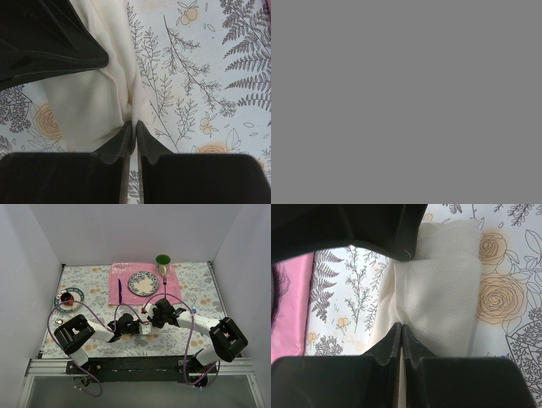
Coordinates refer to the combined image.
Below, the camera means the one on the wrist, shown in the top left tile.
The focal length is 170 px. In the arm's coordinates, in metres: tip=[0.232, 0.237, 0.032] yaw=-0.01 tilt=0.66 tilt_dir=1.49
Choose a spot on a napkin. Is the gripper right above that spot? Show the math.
Napkin: pixel (85, 102)
Going straight down, the gripper lands at: (134, 125)
Gap right in the picture ~ -0.042 m
Gap up in the picture ~ 0.022 m
Picture right, in the arm's axes = (cos(yaw), sin(yaw)) = (cos(-0.01), sin(-0.01)) = (1.000, -0.010)
Picture up, in the arm's axes = (-sin(yaw), cos(yaw)) = (0.010, 1.000)
Move = gap right * picture right + gap up * picture up = -0.042 * (1.000, -0.010) + 0.022 * (0.010, 1.000) = (-0.042, 0.022) m
Target = tip + move = (0.232, 0.237) + (-0.042, 0.022) = (0.190, 0.259) m
Distance to move = sqrt((-0.042)**2 + 0.022**2) = 0.047 m
Lined up (within 0.02 m)? 0.047 >= 0.02, so no
